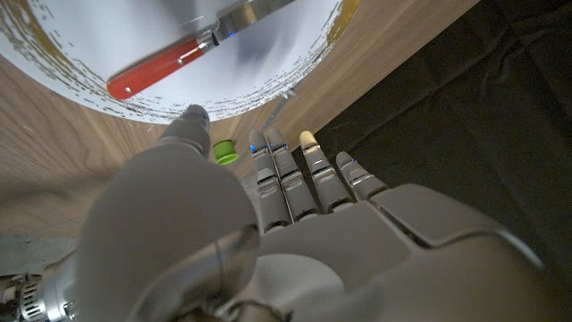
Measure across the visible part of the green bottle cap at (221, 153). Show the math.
True size ≈ 4.3 cm
Edges: (214, 156), (234, 149)
Size in pixels = sqrt((234 - 214)^2 + (156 - 149)^2) = 21 px
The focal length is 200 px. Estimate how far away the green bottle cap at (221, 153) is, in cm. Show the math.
Distance from the camera = focal length * true size / size in pixels = 200 * 4.3 / 21 = 41.0 cm
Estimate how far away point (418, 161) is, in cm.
44.0
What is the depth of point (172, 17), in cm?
14.3
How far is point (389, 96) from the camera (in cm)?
45.2
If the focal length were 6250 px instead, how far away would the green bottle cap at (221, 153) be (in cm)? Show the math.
Distance from the camera = focal length * true size / size in pixels = 6250 * 4.3 / 21 = 1279.8 cm
